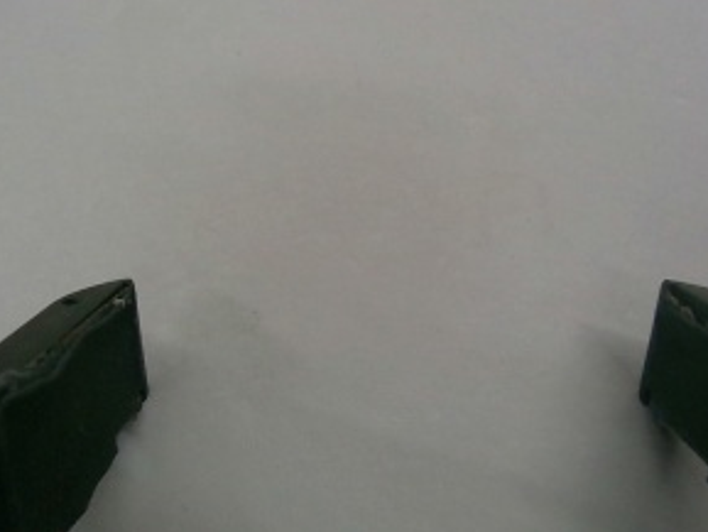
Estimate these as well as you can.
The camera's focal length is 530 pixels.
Prompt: Would you say the surface at (62, 118) is behind the surface at (545, 459), depth-wise, from the camera's view? Yes or no?
Response: yes

Prompt: Camera-to-surface at (96, 315) range? (Unit: centimeters) No need to be exact. Digits only.
Response: 7

Prompt: Range to the surface at (407, 160)? (Unit: centimeters) No need to be exact. Digits only.
Response: 12

Prompt: Under 5cm from the camera, the surface at (361, 158)? Yes or no?
Response: no

Prompt: What depth does the camera see the surface at (510, 410) at? (Unit: centimeters) No need to be exact. Digits only.
Response: 10

Prompt: Could you estimate how far the surface at (37, 300) is from the camera? (Unit: centimeters) No need to be exact. Digits only.
Response: 10

Prompt: Next, the distance between the surface at (510, 410) and the surface at (62, 118). (Unit: centimeters) No need to be exact. Digits only.
Response: 12

